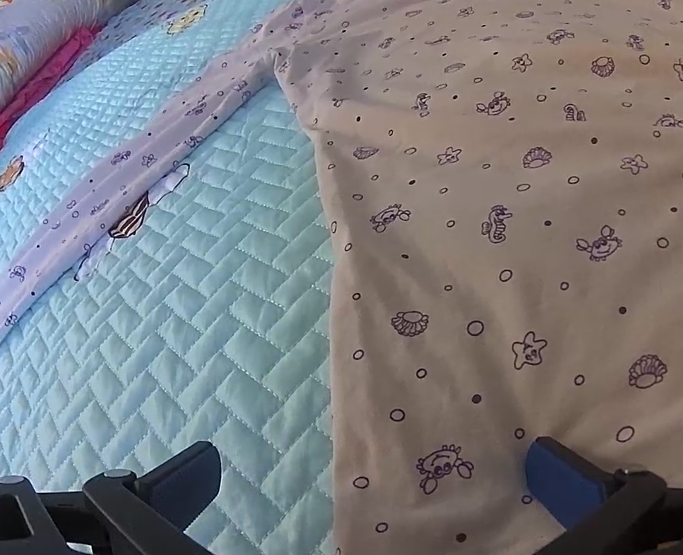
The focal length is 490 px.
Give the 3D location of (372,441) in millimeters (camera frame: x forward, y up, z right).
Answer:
(147, -51, 9)

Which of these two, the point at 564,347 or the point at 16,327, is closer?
the point at 564,347

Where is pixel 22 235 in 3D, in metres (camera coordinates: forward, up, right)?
(0.400, 0.047, -0.308)

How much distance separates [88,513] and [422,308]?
0.128 metres

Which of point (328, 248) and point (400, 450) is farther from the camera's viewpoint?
point (328, 248)

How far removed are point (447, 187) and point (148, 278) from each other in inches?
6.69

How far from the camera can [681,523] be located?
6.7 centimetres

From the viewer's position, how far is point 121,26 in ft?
3.367

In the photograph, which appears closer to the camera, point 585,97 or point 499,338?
point 499,338

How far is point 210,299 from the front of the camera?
23.0 centimetres

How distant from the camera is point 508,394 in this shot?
0.140 m

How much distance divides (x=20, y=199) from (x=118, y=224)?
250 mm

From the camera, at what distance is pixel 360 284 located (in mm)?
191

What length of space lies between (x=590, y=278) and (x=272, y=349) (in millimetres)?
123

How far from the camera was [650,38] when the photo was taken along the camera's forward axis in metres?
0.236

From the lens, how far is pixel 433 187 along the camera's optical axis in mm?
213

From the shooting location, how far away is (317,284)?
208 millimetres

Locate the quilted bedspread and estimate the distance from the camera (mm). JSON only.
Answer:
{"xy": [221, 301], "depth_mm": 225}
